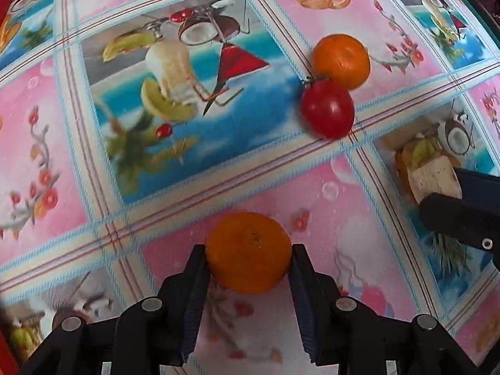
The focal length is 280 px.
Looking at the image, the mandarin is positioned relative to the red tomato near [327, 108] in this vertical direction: down.
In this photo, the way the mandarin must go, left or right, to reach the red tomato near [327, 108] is right.
